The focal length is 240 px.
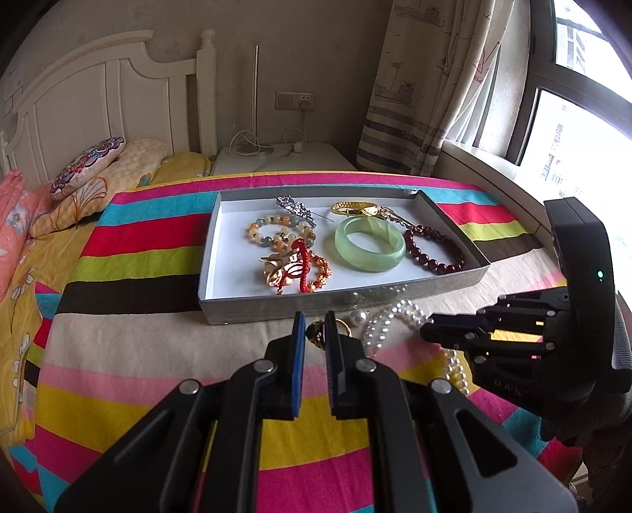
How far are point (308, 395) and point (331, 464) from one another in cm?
5.2

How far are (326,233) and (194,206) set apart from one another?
18.6 centimetres

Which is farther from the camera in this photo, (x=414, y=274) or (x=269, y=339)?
(x=414, y=274)

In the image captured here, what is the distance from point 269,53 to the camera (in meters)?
0.717

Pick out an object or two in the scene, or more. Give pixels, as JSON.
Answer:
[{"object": "gold ring", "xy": [343, 328]}]

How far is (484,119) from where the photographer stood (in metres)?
0.587

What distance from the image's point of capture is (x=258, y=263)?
0.757ft

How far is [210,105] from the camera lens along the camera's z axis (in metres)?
0.776

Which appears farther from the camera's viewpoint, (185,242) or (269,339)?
(185,242)

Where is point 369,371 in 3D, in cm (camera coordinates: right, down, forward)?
(1.9, 3.8, 7.5)

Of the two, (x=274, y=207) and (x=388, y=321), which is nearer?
(x=388, y=321)

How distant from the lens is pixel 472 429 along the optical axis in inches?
1.83

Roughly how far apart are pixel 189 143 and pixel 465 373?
3.768ft

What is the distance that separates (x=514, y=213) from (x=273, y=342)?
0.601 meters

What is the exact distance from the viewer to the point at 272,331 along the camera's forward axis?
0.183m

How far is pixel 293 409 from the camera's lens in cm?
6.6

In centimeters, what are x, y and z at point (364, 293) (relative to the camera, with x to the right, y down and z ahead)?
(3.9, 2.6, 18.7)

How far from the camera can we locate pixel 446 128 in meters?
0.537
